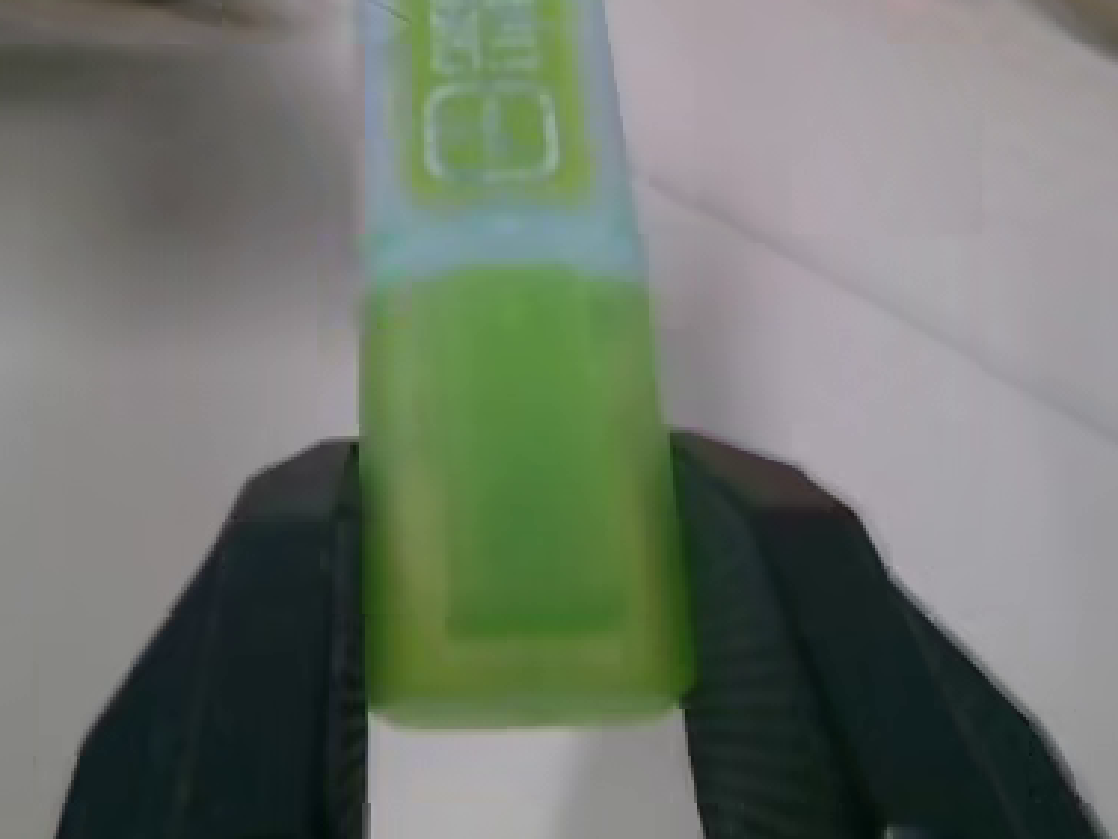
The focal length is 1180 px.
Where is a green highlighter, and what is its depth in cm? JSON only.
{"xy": [520, 567], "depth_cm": 8.4}
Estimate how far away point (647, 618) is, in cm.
8.3
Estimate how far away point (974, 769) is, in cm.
6.1
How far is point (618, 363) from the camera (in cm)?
9.1
